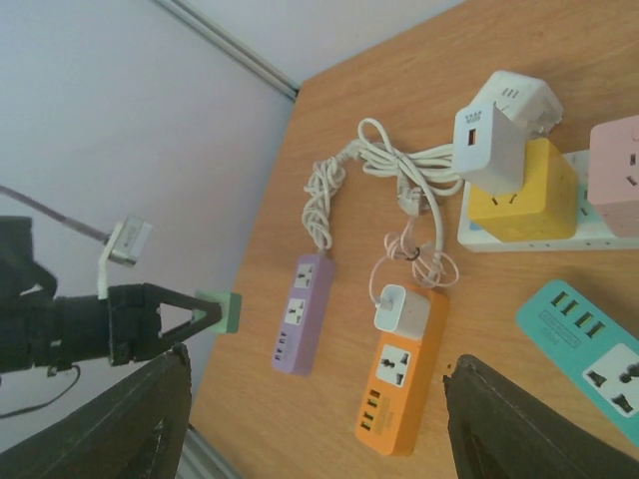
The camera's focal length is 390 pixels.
To keep a tool well away from the white charger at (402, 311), on which side of the teal power strip at (591, 348) should it wait, right or left in the image?
right
Interpolating halfway from the white charger toward the yellow cube adapter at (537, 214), is the new point to the left or right of where you started?
right
If the photo is flipped horizontally, on which side of the yellow cube adapter would the orange power strip at (389, 419) appear: left or right?
right
Held up as a printed transparency and seen from its reverse side, which side of the orange power strip at (389, 419) would the teal power strip at (591, 348) be on, right or left?
left
